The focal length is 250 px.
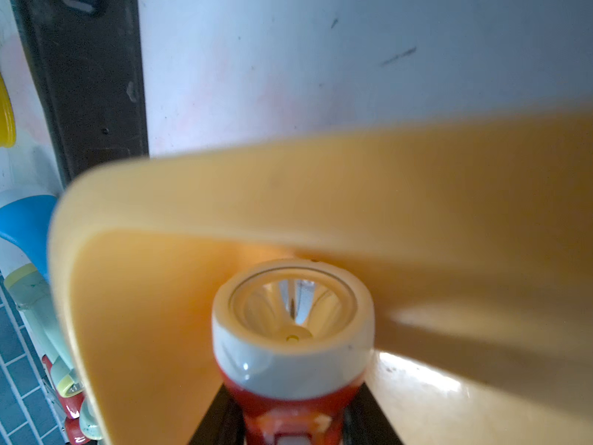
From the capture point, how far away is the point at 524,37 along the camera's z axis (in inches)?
2.44

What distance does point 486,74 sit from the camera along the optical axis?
0.067m

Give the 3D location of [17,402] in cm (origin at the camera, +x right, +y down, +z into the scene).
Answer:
(-67.1, 40.1, 56.0)

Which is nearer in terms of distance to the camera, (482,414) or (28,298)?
(482,414)

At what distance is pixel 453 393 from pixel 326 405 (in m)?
0.059

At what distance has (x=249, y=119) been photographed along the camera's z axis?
10.4cm

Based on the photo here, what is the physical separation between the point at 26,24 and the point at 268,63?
0.097 m

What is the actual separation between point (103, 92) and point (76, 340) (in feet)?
0.361

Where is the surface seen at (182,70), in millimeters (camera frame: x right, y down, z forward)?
(-53, -66, 116)

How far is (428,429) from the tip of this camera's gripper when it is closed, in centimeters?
6.0

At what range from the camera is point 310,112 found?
0.091 meters

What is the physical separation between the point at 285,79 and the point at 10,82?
0.922ft

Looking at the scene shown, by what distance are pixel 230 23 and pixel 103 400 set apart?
12.7 cm

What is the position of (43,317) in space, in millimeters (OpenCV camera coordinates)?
(-258, 90, 240)

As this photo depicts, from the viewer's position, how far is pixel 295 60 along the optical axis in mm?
89

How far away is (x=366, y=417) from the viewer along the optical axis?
6.6 centimetres

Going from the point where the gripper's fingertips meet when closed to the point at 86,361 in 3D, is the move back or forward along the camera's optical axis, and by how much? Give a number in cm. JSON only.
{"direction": "back", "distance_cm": 3.0}

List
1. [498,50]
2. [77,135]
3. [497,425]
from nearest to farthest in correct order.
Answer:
[498,50]
[497,425]
[77,135]

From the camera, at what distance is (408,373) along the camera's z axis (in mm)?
97

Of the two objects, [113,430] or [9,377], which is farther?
[9,377]

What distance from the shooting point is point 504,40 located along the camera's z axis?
64mm

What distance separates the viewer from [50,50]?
10.2 cm

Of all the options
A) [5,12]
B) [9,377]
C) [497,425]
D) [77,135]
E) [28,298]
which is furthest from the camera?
[9,377]

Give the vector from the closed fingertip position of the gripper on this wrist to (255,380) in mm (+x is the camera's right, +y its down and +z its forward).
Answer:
(-7, -19, -36)

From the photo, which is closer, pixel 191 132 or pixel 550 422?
pixel 550 422

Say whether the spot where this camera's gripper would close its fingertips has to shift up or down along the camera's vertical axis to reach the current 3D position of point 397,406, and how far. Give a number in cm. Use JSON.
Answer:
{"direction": "down", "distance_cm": 1.8}

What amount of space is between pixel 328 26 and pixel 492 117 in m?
0.054
